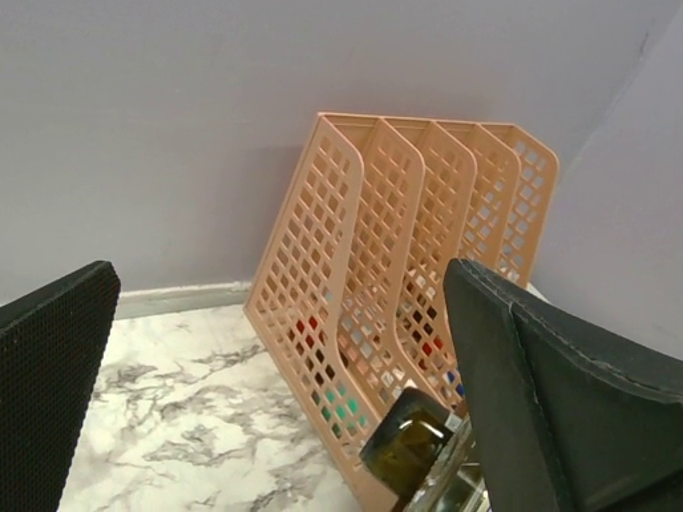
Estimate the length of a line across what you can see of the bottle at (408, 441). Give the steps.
Real size ≈ 6.8 cm
Edges: (382, 480), (436, 401)
Size in the image = √((436 − 382)² + (480 − 401)²) = 96 px
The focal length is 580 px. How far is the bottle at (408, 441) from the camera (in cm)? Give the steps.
Depth = focal length × real size ÷ size in the image = 580 × 6.8 ÷ 96 = 41.1 cm
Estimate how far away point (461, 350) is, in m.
0.14
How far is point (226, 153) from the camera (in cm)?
59.8
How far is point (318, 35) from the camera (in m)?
0.56
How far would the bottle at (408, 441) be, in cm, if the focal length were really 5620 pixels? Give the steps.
Depth = focal length × real size ÷ size in the image = 5620 × 6.8 ÷ 96 = 398.1 cm
